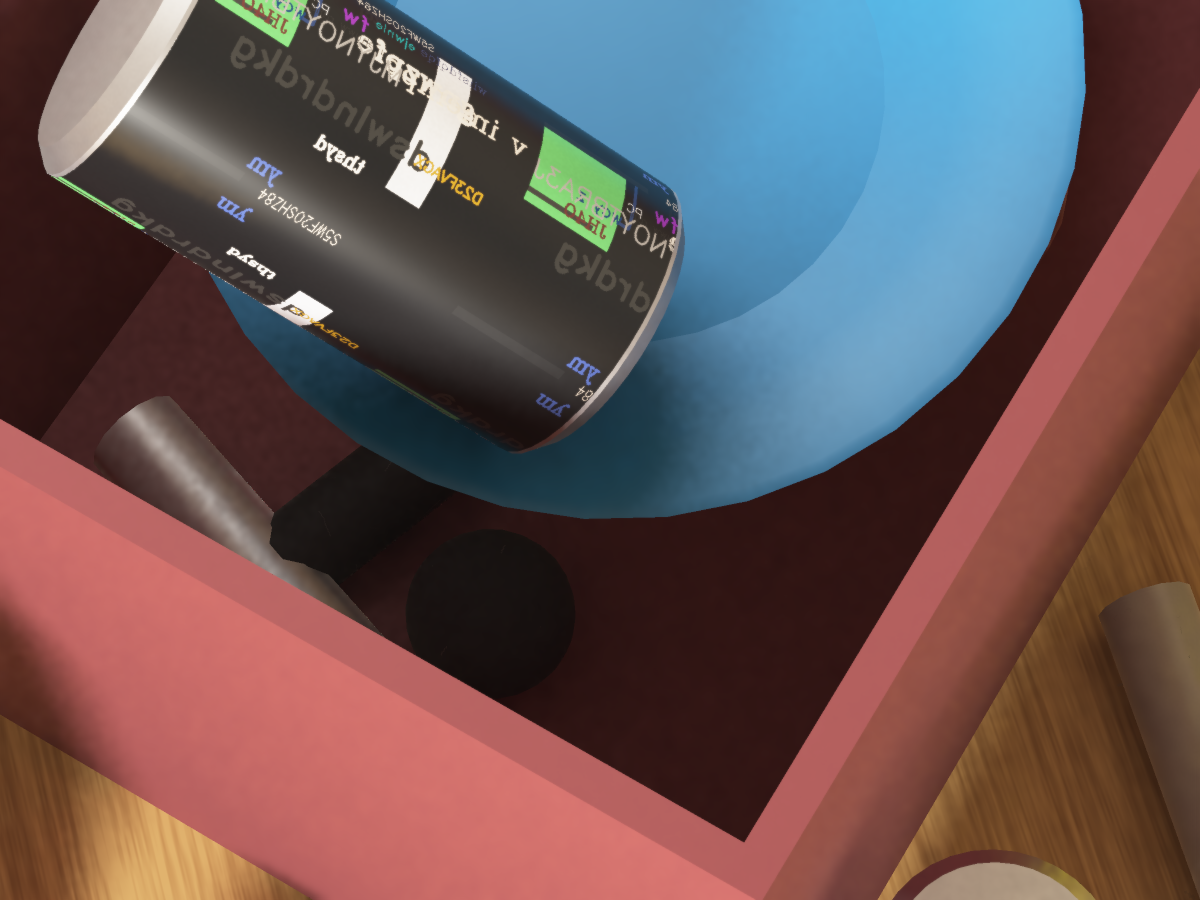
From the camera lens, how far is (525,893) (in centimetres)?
70.8

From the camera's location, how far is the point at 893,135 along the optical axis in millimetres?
746

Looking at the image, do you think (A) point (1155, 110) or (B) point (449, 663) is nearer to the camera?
(B) point (449, 663)

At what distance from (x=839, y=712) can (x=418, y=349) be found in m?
0.119

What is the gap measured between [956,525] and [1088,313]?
0.053 m

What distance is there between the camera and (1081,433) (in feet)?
2.364

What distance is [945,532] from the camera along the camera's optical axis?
25.21 inches

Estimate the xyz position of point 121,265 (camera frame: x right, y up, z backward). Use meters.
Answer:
(-0.126, 0.048, -0.879)

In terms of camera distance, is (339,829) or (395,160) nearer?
(395,160)

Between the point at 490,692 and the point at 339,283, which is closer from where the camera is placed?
the point at 339,283

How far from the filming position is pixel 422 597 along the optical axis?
0.831 metres

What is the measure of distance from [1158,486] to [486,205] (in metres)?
0.280

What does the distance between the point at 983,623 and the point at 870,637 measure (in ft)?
0.346

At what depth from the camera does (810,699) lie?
0.856 meters

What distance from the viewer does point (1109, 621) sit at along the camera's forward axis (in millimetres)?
848

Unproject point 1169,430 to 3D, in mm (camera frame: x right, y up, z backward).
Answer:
(151, 5, -888)

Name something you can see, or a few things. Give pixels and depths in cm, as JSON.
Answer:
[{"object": "ball", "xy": [491, 611], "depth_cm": 82.3}]

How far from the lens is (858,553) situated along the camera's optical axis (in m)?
0.872
